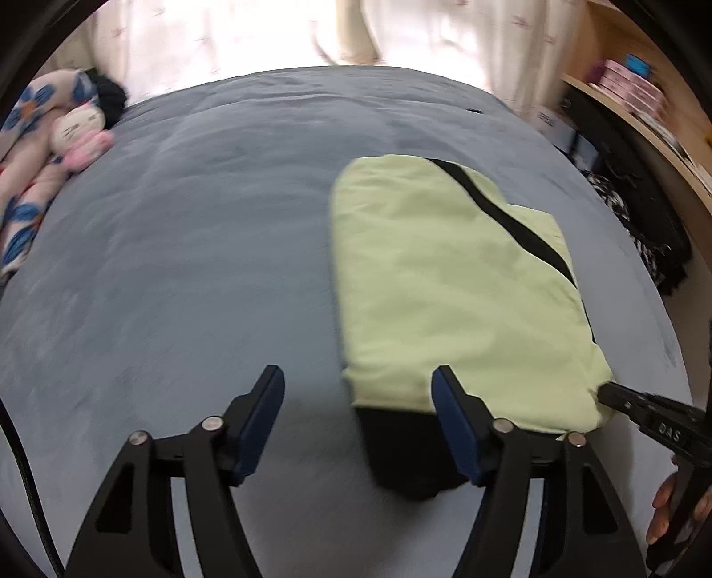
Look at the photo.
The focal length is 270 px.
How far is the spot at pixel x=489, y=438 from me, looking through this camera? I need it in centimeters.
Estimated at 6.8 cm.

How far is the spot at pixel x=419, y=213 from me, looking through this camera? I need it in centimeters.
Estimated at 24.1 cm.

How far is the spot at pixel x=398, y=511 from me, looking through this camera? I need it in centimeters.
Estimated at 14.6 cm.

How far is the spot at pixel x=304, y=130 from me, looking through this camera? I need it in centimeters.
Estimated at 38.2 cm.

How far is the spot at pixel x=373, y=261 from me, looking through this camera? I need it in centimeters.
Estimated at 20.9 cm.

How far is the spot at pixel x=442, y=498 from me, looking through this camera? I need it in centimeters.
Estimated at 15.0 cm.

